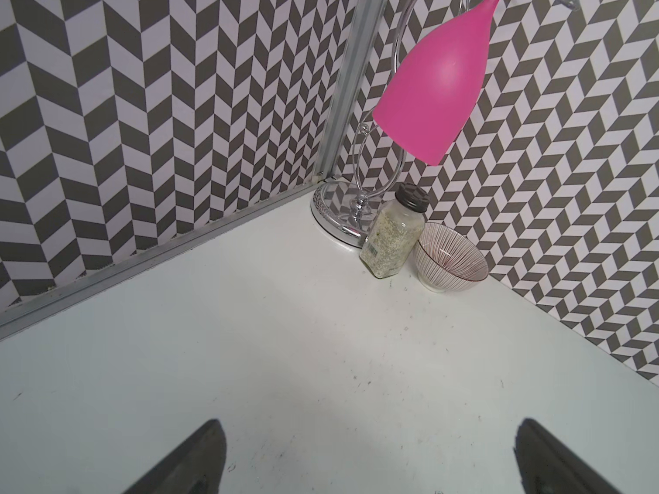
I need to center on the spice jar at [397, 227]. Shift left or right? The answer is right.
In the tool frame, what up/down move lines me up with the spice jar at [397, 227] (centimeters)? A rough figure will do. In the gripper frame, the vertical correction needed to align with the spice jar at [397, 227] is 3 centimeters down.
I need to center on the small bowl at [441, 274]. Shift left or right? The answer is right.
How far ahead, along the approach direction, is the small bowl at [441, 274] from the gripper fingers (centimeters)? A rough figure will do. Still 28 centimeters.
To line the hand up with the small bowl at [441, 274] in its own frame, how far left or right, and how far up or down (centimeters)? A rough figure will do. Shift 10 centimeters to the right and 9 centimeters down.
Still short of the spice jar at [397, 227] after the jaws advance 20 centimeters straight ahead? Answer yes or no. Yes
